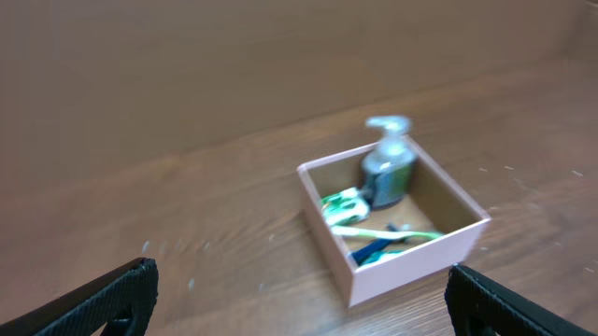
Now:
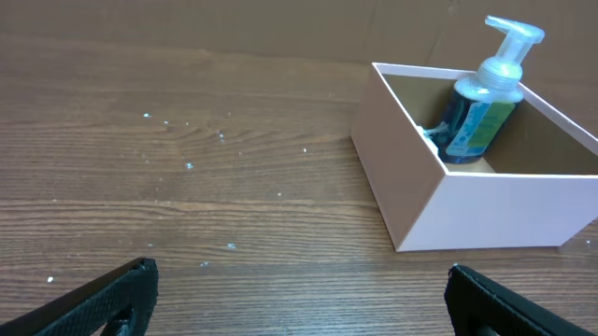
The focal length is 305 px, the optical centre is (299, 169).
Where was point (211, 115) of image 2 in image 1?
[194, 227]
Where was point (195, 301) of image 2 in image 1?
out of view
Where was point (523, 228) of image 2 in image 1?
[428, 266]
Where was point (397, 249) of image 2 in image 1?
[349, 306]
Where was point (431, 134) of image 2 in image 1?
[361, 194]
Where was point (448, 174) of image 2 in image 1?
[356, 272]
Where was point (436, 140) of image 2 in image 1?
[366, 197]
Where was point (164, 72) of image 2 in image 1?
[145, 194]
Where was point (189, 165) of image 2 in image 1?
[190, 284]
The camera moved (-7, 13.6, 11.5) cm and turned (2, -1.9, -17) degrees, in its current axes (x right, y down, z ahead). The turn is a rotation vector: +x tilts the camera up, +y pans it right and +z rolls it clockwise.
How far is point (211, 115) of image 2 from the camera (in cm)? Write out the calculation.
In image 1: (194, 227)
Lens distortion: small
With the camera's turn undone = (194, 227) rotated by (-2, 1.9, 17) degrees = (191, 206)
Shift in y = 206 − 115 = 91 px
Pixels from centre = 206 − 169 = 37 px
Depth = (focal length × move down − pixels from centre × move ahead) / shift = (305 × 13.6 − 37 × 11.5) / 91 = (4148 − 425.5) / 91 = 3722.5 / 91 = 40.9 cm
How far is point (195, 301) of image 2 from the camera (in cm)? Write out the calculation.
In image 1: out of view, so can't triangulate
Estimated depth ≈ 22.6 cm
